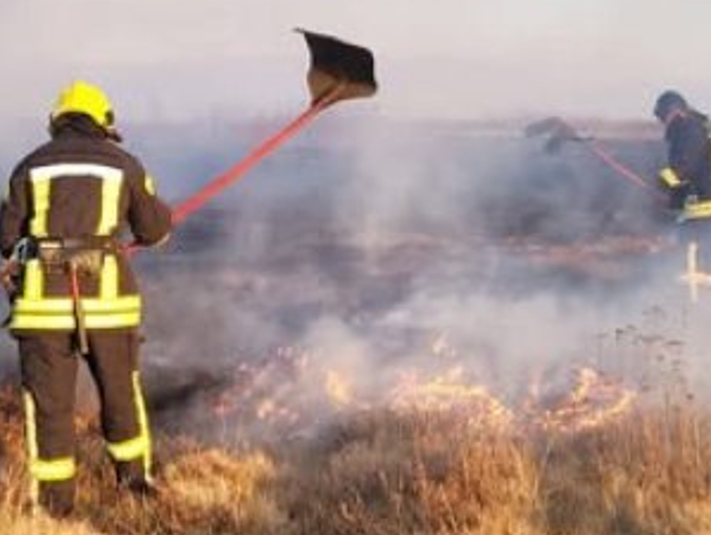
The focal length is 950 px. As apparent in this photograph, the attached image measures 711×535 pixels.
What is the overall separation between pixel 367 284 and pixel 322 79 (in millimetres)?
11534

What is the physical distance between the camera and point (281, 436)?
903 cm

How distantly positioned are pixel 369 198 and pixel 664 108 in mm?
18314

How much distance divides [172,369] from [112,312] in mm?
7268

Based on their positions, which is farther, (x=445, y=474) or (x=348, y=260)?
(x=348, y=260)

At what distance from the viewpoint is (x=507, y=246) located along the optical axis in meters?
21.6

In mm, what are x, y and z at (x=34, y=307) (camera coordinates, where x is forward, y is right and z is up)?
(4952, -1734, -222)

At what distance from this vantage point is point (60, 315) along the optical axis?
497cm

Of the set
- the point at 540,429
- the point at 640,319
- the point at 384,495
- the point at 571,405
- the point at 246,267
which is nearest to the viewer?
the point at 384,495

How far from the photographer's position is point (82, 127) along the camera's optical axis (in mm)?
5197

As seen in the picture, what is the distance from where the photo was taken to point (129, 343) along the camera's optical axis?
5.26 meters

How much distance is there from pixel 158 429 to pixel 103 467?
3893 millimetres

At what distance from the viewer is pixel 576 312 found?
15581 millimetres

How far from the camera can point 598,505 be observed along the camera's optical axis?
544 centimetres

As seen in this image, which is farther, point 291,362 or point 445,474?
point 291,362

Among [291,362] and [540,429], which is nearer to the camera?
[540,429]

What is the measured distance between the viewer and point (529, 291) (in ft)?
55.6

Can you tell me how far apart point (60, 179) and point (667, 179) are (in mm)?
8640

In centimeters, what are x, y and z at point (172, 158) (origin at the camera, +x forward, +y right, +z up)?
(4639, -916, 544)

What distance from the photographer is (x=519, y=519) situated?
5.01 metres

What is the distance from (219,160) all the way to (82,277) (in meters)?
38.8

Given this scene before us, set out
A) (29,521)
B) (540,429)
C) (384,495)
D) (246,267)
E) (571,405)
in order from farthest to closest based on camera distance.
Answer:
(246,267)
(571,405)
(540,429)
(384,495)
(29,521)

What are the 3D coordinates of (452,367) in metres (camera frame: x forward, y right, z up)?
(12.45, 1.17, -1.25)
